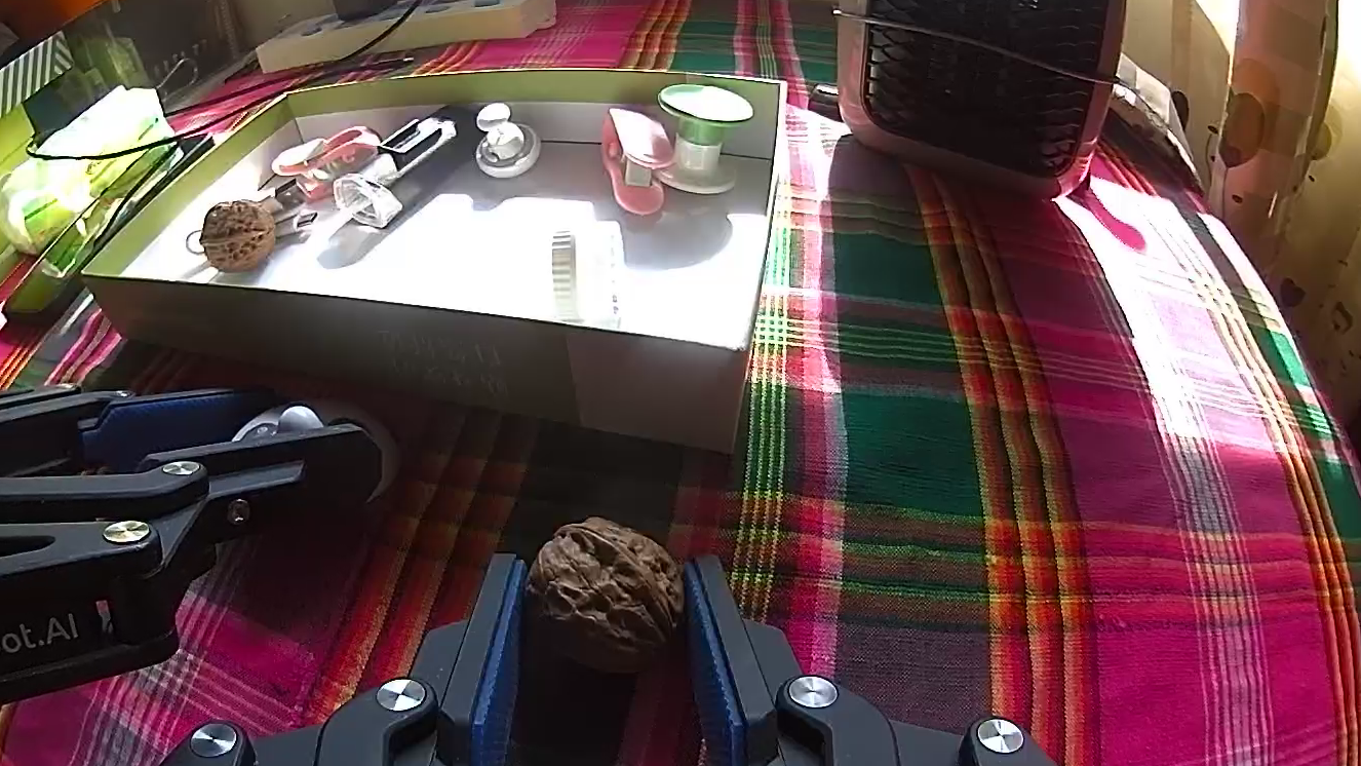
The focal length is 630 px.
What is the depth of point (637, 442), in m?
0.153
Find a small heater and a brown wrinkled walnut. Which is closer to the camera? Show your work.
Small heater: pixel (981, 1), depth ≈ 16.0 cm
Brown wrinkled walnut: pixel (605, 585), depth ≈ 10.6 cm
Compare the depths: 10.6 < 16.0
Closer: brown wrinkled walnut
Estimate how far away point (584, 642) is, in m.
0.105
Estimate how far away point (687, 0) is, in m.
0.419
